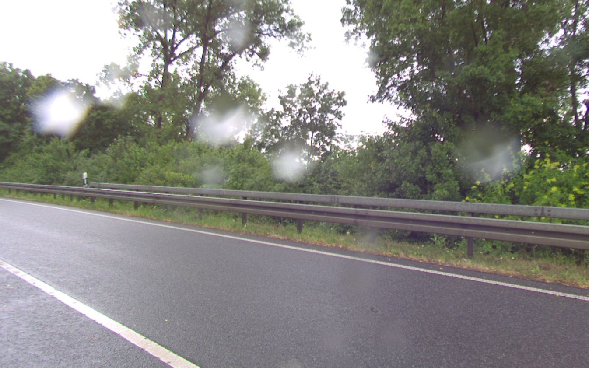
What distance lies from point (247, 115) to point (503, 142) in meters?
26.3

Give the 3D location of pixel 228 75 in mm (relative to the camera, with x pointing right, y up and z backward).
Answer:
(-5444, 8797, -36553)

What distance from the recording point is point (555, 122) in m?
11.5

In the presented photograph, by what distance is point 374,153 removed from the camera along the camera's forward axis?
1185cm

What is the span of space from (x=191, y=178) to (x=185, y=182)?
1.15 m

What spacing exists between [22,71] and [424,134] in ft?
131

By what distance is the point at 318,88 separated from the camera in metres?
42.9

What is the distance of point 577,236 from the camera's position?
5548 millimetres

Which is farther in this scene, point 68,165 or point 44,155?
point 44,155

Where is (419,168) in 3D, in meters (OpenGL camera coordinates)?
(2.86, 0.34, -9.77)

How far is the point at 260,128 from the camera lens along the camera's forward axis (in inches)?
1888

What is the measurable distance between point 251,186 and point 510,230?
807cm

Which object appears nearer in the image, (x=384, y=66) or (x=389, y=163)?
(x=384, y=66)

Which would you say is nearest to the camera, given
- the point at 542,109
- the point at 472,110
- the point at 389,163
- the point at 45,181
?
the point at 542,109

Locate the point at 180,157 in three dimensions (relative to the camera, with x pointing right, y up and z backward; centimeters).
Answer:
(-476, 110, -1887)

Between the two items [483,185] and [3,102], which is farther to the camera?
[3,102]

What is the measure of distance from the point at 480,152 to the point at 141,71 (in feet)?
114

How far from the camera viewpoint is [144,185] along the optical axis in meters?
16.8

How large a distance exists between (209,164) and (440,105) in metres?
9.26

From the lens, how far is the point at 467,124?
32.6ft

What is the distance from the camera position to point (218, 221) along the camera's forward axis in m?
11.8

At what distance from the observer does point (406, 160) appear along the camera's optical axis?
9842mm

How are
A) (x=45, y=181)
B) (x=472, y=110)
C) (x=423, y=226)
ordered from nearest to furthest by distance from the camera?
(x=423, y=226) → (x=472, y=110) → (x=45, y=181)
